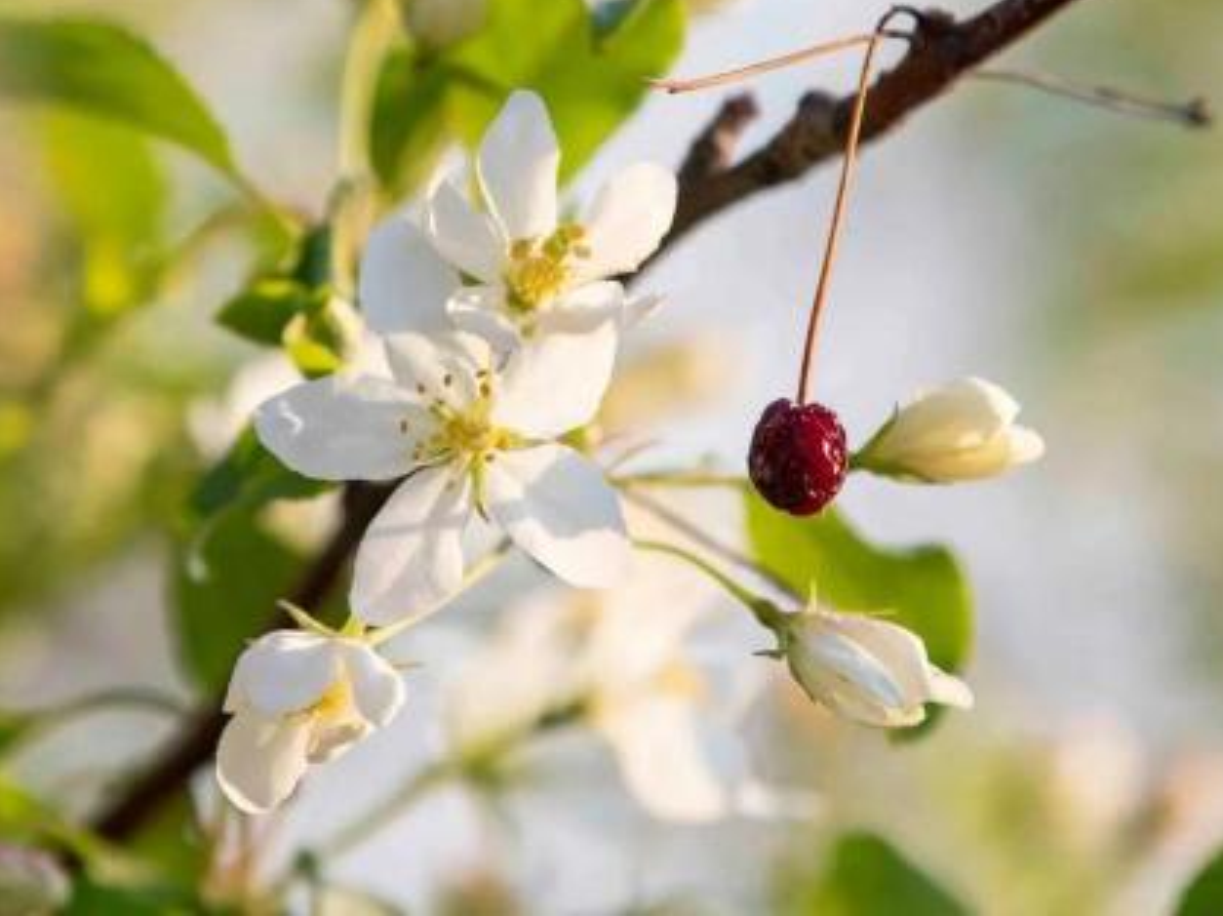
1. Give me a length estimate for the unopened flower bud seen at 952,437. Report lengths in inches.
0.6 inches
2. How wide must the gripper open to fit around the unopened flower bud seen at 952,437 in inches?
0.3 inches
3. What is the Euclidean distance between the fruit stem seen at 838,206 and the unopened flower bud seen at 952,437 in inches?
0.9 inches
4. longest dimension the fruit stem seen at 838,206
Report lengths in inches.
1.3 inches
